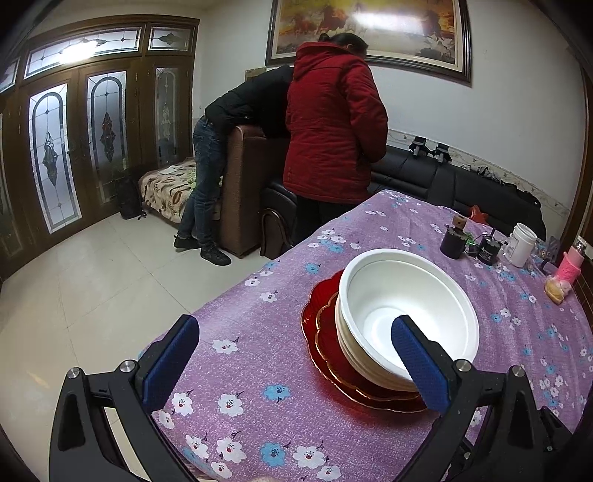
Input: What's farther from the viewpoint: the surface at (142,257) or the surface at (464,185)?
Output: Comparing the surface at (464,185) and the surface at (142,257), the more distant object is the surface at (142,257).
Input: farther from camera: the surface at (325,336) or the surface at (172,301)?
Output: Between the surface at (325,336) and the surface at (172,301), the greater distance from the camera belongs to the surface at (172,301).
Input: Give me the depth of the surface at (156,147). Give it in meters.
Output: By my estimate, the surface at (156,147) is 2.34 m from the camera.
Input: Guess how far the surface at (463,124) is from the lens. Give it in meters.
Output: Looking through the camera, the surface at (463,124) is about 1.17 m away.
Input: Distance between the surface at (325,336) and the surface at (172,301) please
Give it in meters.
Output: The straight-line distance between the surface at (325,336) and the surface at (172,301) is 1.28 m.
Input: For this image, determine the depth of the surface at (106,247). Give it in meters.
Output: The surface at (106,247) lies at roughly 1.58 m from the camera.
